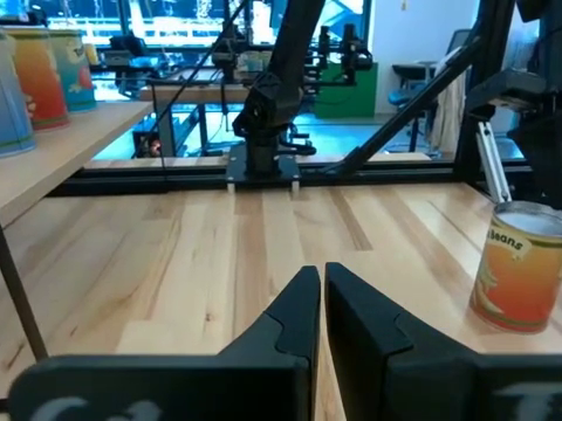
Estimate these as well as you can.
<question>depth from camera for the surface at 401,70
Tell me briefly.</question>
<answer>About 451.6 cm from the camera.</answer>
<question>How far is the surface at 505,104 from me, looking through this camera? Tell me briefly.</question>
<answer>32.2 cm or so.</answer>
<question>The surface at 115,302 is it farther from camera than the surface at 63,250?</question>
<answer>No.</answer>
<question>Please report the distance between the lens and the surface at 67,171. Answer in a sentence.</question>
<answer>The surface at 67,171 sits about 30.5 cm away.</answer>
